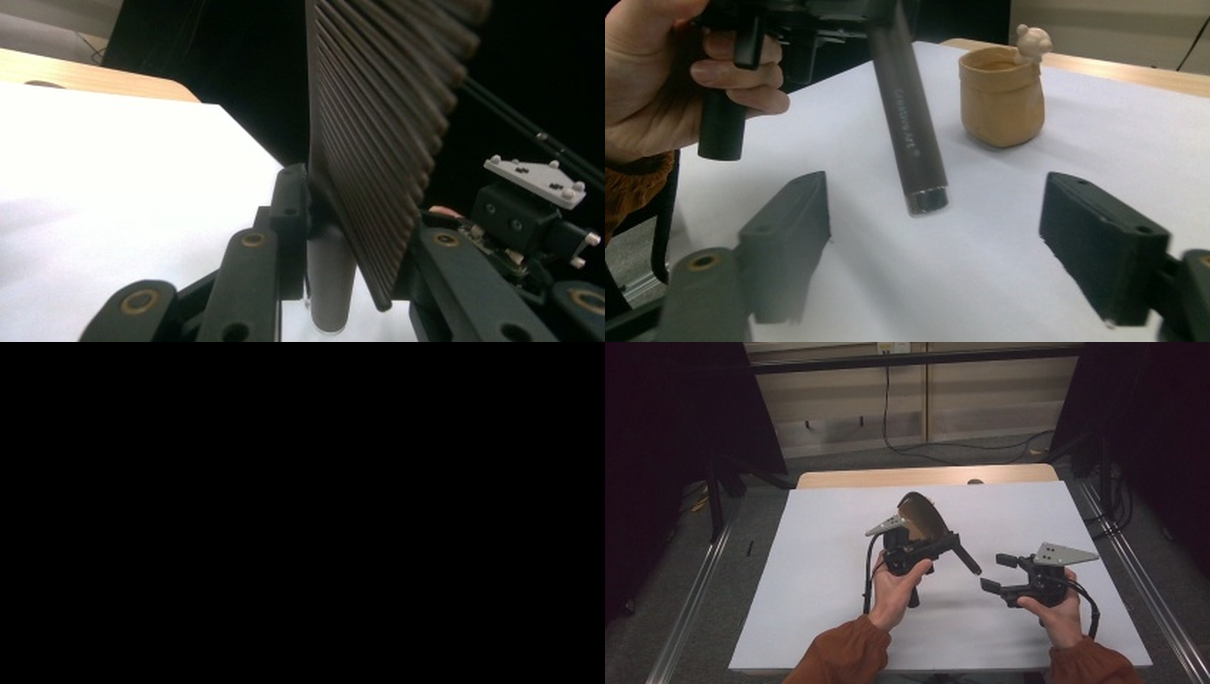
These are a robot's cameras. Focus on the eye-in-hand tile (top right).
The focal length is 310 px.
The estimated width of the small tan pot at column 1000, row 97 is 76 mm.
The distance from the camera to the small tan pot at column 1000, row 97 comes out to 279 mm.
